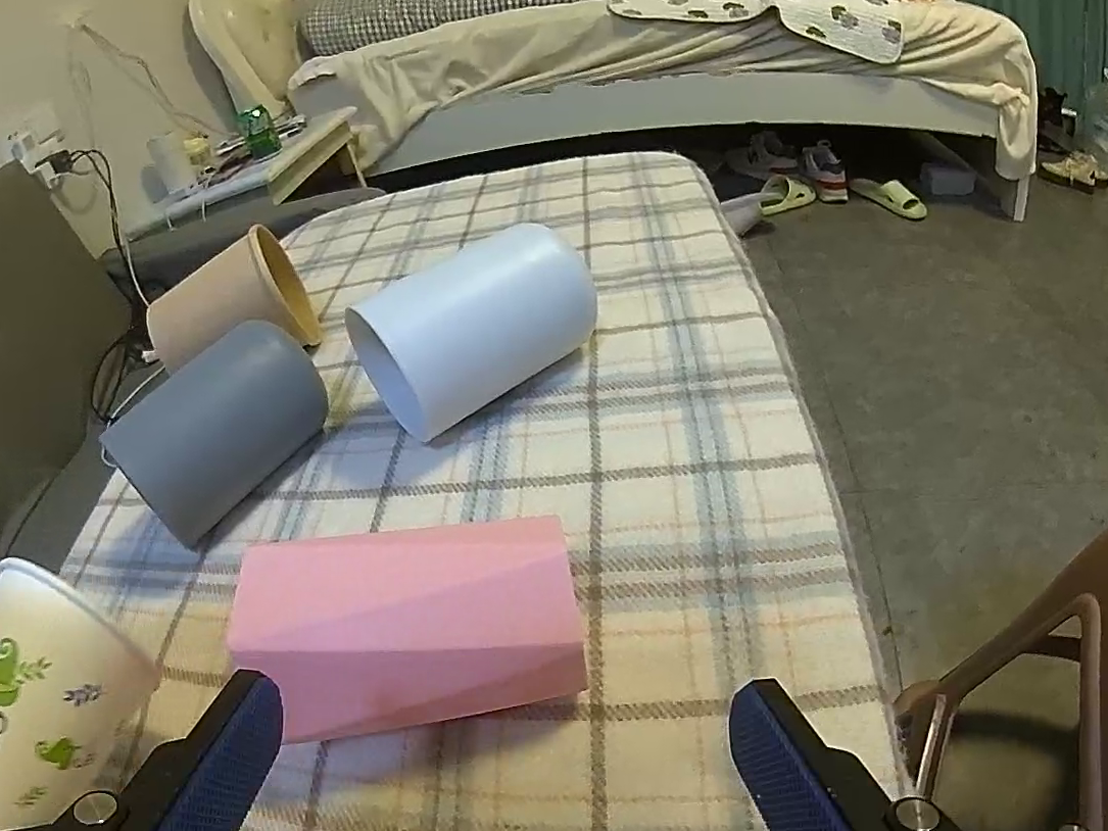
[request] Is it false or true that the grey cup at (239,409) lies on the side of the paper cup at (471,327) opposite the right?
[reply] True.
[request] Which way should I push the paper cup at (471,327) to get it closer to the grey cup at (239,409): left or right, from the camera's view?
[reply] Left.
